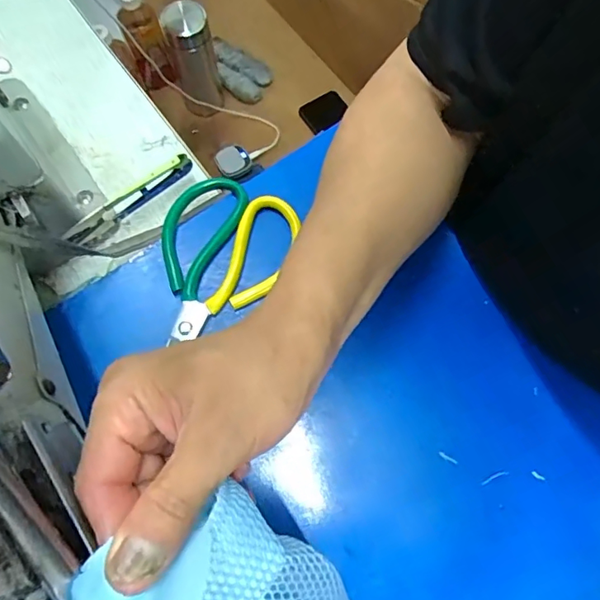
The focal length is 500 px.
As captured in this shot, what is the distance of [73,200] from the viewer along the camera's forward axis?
0.419m

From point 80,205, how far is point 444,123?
0.985 ft

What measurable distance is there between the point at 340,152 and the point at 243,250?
121mm

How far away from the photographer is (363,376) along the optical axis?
414 millimetres

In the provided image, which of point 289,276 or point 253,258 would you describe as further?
point 253,258

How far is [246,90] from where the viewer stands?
92.4 centimetres

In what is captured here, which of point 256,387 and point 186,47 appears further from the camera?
point 186,47

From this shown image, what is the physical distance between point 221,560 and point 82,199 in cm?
33.5

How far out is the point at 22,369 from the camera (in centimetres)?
23.6

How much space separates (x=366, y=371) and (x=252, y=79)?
2.316 ft

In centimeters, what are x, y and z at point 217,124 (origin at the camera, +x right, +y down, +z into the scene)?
(-15.4, -32.8, 91.7)

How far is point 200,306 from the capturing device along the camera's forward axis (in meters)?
0.377

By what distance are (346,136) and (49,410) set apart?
22.9cm

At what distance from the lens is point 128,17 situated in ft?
2.614

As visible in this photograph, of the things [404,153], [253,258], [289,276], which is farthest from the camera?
[253,258]

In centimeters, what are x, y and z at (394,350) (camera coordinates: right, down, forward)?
(7.8, 4.1, 41.5)

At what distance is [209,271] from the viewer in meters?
0.392

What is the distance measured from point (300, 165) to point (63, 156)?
0.682 ft

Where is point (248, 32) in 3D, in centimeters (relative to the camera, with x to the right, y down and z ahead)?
(-13.6, -69.7, 126.7)

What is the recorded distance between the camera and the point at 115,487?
0.664 ft

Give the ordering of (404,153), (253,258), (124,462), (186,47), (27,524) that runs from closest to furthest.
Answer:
(27,524) → (124,462) → (404,153) → (253,258) → (186,47)

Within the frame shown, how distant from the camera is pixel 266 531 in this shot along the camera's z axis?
19.6 centimetres

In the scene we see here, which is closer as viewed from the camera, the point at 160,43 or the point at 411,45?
the point at 411,45
